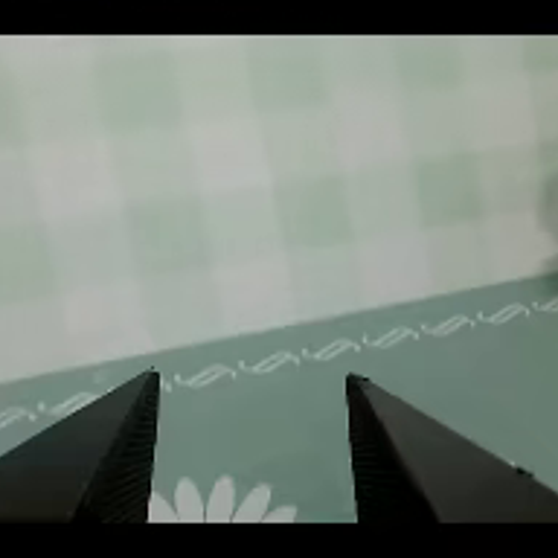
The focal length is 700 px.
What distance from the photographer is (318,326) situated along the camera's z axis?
1.230ft

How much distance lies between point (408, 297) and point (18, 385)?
20.9 centimetres

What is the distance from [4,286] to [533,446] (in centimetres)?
30.4

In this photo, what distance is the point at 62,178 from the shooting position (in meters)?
0.342

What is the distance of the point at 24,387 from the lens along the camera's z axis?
0.343 meters

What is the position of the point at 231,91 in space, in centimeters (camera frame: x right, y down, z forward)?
(-2.5, -9.6, 35.8)

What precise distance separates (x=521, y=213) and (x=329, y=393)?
0.149 metres

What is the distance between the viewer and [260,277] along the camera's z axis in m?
0.366

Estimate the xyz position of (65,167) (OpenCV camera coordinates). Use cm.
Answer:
(-10.5, -5.5, 34.2)

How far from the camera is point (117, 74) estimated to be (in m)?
0.345

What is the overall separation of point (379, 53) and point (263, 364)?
177mm

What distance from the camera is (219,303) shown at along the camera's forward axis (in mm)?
362

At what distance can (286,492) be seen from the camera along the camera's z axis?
0.375 m

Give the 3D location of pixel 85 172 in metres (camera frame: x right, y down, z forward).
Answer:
(-0.096, -0.053, 0.344)

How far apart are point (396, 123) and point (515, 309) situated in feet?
0.413

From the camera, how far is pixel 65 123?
1.118 feet

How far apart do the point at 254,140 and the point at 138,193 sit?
0.066 m

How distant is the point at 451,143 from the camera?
0.387 m
